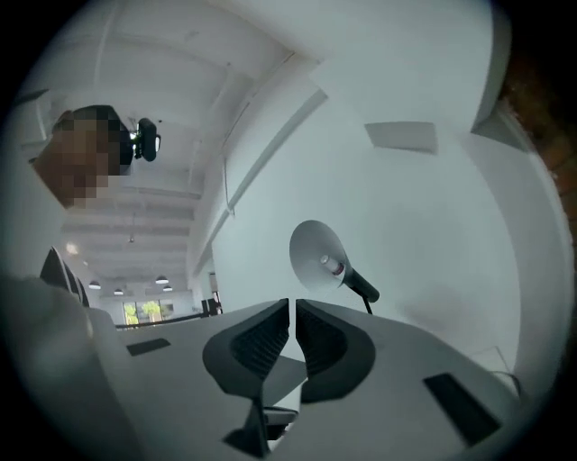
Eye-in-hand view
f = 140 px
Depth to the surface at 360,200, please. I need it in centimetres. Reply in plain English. It's 43 cm away.
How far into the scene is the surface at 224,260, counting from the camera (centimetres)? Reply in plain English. The surface at 224,260 sits about 140 cm away.
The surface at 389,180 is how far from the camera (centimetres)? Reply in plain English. 36 cm from the camera.
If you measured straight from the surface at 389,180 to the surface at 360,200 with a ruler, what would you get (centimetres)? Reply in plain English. It comes to 12 cm.
